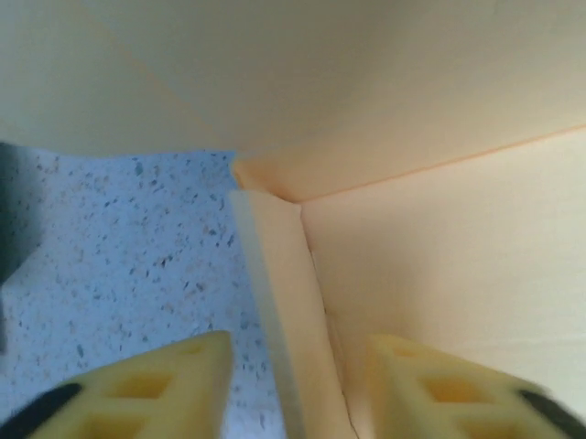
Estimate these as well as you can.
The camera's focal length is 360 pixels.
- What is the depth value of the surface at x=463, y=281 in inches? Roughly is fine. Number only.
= 4
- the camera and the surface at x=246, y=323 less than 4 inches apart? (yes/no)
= No
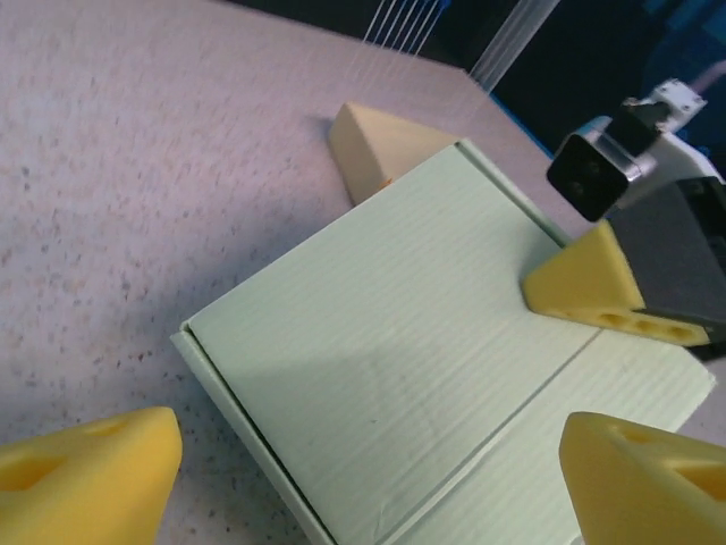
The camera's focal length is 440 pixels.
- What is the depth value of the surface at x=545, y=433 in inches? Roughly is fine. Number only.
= 6
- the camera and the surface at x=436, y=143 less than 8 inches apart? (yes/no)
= No
